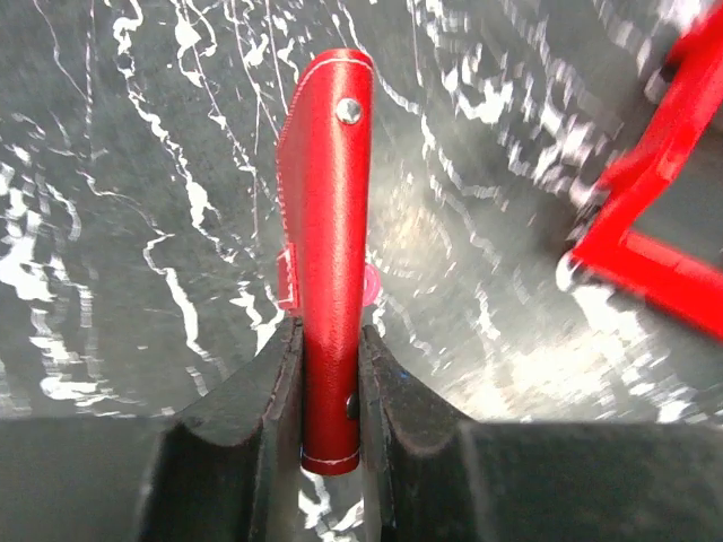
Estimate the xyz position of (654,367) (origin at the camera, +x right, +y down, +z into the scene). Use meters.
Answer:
(0.177, 0.059, 0.302)

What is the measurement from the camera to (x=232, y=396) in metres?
0.088

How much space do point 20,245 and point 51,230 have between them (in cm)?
2.1

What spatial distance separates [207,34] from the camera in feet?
0.995

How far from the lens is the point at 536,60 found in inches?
12.23

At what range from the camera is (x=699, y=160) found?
309 mm

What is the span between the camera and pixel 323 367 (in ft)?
0.414

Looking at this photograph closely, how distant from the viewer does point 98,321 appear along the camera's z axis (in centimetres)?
29.0

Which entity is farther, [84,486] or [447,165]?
[447,165]

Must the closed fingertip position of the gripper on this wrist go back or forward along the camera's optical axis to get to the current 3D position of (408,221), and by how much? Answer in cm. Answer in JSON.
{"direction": "forward", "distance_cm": 15.2}

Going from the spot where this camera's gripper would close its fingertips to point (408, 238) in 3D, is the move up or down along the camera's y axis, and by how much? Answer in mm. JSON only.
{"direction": "up", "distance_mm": 39}

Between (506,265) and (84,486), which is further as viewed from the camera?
(506,265)

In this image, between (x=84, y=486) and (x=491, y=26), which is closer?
(x=84, y=486)

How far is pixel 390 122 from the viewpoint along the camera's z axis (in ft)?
0.999

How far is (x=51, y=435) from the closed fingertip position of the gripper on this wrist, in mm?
118

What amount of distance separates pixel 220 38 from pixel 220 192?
0.098 metres

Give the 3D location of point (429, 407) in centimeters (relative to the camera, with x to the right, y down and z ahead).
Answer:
(1.2, 2.3, 8.5)

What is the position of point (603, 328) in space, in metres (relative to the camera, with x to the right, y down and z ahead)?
(0.147, 0.035, 0.302)

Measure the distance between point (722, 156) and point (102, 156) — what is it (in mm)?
384

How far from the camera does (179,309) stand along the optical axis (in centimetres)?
29.2

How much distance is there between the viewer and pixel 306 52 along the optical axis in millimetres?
305

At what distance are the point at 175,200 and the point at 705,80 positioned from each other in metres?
0.281

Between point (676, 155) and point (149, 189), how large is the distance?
27.9 centimetres

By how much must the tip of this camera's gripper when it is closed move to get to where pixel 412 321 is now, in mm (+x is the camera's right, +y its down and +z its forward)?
(40, 11, 149)

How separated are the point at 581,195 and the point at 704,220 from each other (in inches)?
3.05
